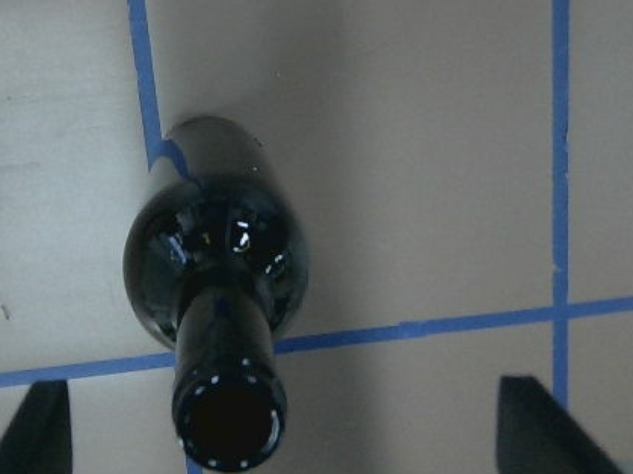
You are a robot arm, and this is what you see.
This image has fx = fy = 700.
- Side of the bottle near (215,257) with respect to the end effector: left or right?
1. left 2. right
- 1. left
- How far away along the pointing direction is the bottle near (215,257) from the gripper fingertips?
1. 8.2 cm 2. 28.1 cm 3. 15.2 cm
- 1. 8.2 cm
